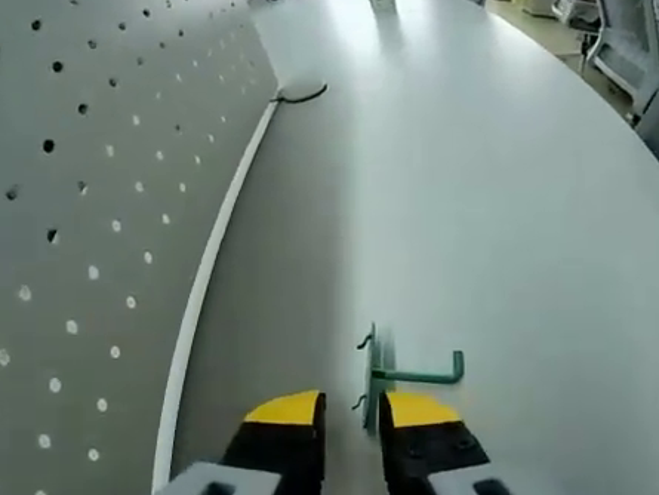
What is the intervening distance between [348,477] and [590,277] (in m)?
0.149

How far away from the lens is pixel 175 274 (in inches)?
6.37

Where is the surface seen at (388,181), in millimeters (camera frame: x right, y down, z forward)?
(38, -42, 196)

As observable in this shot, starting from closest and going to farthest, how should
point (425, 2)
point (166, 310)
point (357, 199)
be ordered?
point (166, 310), point (357, 199), point (425, 2)

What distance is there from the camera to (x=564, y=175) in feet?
0.523

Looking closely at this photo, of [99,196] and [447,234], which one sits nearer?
[99,196]

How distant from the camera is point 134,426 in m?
0.110

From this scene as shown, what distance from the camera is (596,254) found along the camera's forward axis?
0.406 ft

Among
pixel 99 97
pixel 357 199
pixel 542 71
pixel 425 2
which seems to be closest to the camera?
pixel 99 97

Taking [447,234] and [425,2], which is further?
[425,2]

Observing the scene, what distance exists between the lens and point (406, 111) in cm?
24.3

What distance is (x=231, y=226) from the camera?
213mm

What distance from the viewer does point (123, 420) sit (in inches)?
4.14

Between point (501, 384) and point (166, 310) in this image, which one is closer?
point (501, 384)

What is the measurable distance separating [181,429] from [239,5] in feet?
1.139

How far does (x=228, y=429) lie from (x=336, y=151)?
0.198 m

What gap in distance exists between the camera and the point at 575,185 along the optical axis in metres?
0.152

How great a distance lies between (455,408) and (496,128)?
199 mm

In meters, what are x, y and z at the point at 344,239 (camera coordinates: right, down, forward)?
(0.008, -0.005, 0.178)

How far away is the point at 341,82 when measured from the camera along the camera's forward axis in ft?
1.028

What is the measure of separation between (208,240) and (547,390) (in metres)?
0.207

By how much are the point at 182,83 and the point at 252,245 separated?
0.118m

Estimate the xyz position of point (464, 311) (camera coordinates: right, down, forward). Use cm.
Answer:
(6.2, 3.0, 13.3)
